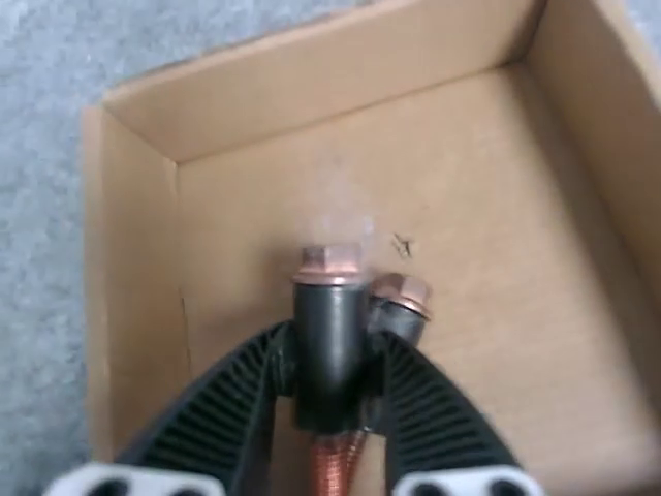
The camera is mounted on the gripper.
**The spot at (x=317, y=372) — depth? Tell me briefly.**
The depth is 0.112 m.

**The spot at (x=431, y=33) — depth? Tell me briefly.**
The depth is 0.148 m.

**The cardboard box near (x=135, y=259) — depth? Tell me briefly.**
The depth is 0.144 m.

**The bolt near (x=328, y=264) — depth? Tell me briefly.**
The depth is 0.114 m.

